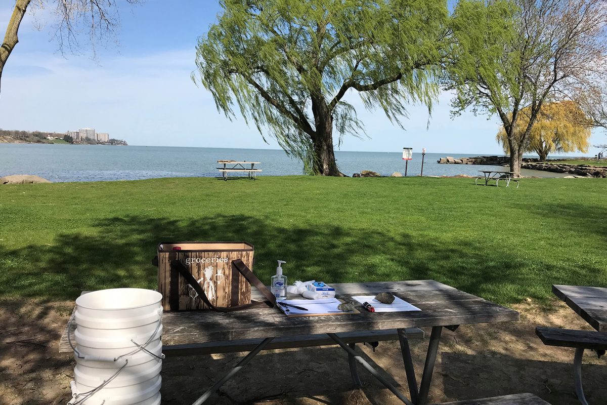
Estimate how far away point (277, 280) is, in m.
2.605
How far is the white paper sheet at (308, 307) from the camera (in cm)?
249.0
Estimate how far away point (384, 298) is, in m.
2.615
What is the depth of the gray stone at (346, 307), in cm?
243.9
